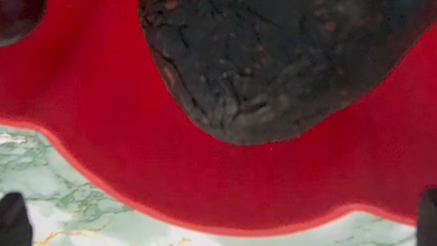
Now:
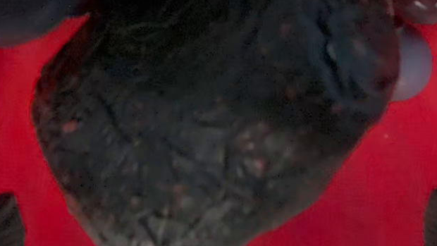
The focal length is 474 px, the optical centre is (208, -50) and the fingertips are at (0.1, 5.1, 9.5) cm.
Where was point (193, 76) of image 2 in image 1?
out of view
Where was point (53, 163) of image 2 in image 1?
[156, 40]
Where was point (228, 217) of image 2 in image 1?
[302, 74]
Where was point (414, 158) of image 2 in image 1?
out of view
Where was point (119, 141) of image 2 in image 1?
[211, 12]
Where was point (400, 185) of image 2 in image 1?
out of view
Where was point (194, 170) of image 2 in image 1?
[274, 33]
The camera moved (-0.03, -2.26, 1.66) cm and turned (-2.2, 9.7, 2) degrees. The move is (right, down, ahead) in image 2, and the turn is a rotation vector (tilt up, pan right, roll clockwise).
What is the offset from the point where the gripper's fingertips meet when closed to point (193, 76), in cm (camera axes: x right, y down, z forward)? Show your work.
Match in image 1: out of view, so can't triangulate
Depth ≈ 7.6 cm
Right of the camera = (x - centre x) × depth / focal length = (193 - 208) × 7.6 / 474 = -0.2 cm
Down from the camera = (y - centre y) × depth / focal length = (76 - (-50)) × 7.6 / 474 = 2.0 cm
Offset = (right, down, depth) - fingertips = (-0.2, 2.0, 7.6) - (0.1, 5.1, 9.5) = (-0.3, -3.1, -1.9) cm
Would the fingertips close on that exact spot? no
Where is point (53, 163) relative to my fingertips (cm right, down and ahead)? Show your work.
Match in image 1: (156, 40)
Lens distortion: small
Without the rotation = (156, 40) rotated by (2.2, -9.7, -2) degrees = (76, 27)
Shift in y = 27 - 163 = -136 px
Pixels from centre = 27 - (-50) = 77 px
Depth = (focal length × move down - pixels from centre × move ahead) / shift = (474 × (-2.26) - 77 × 1.66) / (-136) = (-1071.24 - 127.82) / (-136) = -1199.06 / (-136) = 8.8 cm
Right of the camera ≈ -2.9 cm
Down from the camera ≈ 3.7 cm
Offset = (right, down, depth) - fingertips = (-2.9, 3.7, 8.8) - (0.1, 5.1, 9.5) = (-3.0, -1.4, -0.7) cm
Would the fingertips close on that exact spot? maybe
